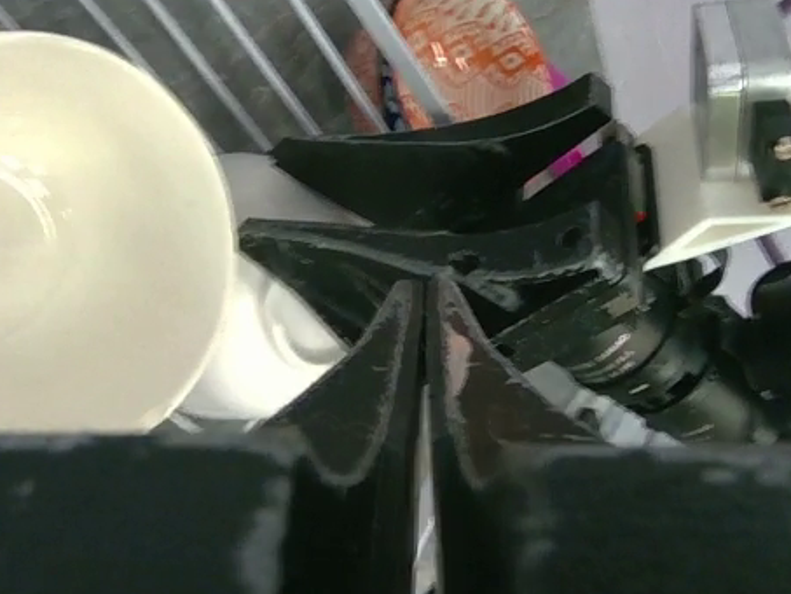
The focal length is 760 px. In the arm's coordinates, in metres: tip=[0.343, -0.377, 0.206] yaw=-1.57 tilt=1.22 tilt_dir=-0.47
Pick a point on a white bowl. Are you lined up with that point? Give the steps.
White bowl: at (6, 240)
Spot straight below the gripper: (67, 291)
Gap right in the image ≈ -0.017 m
Gap up in the image ≈ 0.016 m
Image right, in the arm's axes = (cos(yaw), sin(yaw)) = (cos(-1.57), sin(-1.57)) = (0.001, -1.000)
Image up, in the arm's axes = (-sin(yaw), cos(yaw)) = (1.000, 0.001)
Move = gap right · image right + gap up · image up = -0.017 · (0.001, -1.000) + 0.016 · (1.000, 0.001) = (0.016, 0.017) m
Goal = tip + move = (0.343, -0.377) + (0.016, 0.017) = (0.359, -0.360) m
Length of the move = √(0.016² + 0.017²) = 0.023 m
Lined up (within 0.02 m)? 0.023 ≥ 0.02, so no
